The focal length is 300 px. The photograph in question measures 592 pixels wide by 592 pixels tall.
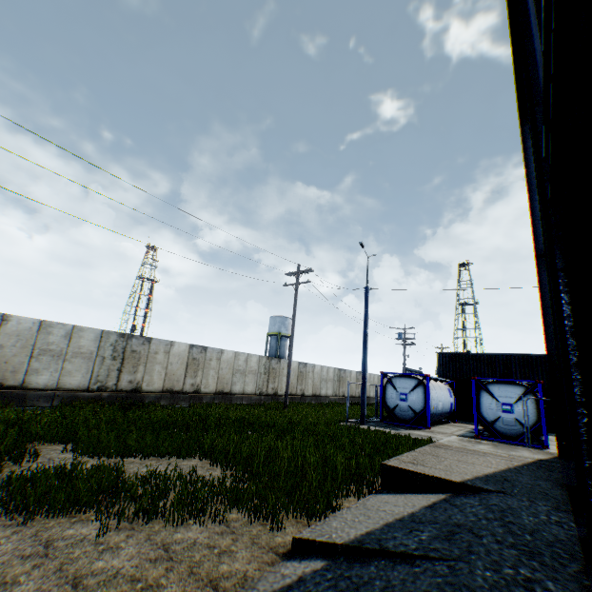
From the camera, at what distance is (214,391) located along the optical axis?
1983 cm

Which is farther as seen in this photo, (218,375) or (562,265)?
(218,375)

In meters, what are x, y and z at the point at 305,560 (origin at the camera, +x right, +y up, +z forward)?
(0.12, -3.28, 3.72)

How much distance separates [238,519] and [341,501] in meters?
2.19

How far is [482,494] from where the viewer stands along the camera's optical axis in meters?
5.16

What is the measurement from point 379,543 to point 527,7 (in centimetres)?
864

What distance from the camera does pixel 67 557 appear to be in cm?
356

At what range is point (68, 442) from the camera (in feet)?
26.8

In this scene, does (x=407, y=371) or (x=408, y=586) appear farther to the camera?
(x=407, y=371)

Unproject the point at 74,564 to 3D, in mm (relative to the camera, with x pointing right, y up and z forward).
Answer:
(-2509, -3061, 3437)

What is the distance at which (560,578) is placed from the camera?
109 inches

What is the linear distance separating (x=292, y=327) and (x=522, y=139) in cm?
1452

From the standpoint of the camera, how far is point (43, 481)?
210 inches

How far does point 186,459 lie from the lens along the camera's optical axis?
788cm

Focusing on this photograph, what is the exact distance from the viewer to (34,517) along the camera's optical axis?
4.27 m

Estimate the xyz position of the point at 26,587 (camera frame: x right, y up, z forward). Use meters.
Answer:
(-2.70, -2.93, 3.04)

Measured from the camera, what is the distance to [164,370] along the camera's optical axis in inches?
683

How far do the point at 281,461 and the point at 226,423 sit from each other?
5.96 metres

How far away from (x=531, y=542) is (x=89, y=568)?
197 inches

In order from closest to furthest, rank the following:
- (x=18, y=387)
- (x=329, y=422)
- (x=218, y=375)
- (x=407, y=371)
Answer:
1. (x=18, y=387)
2. (x=329, y=422)
3. (x=218, y=375)
4. (x=407, y=371)

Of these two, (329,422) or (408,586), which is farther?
(329,422)

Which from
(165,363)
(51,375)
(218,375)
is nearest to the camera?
(51,375)

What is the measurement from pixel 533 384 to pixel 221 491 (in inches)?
625
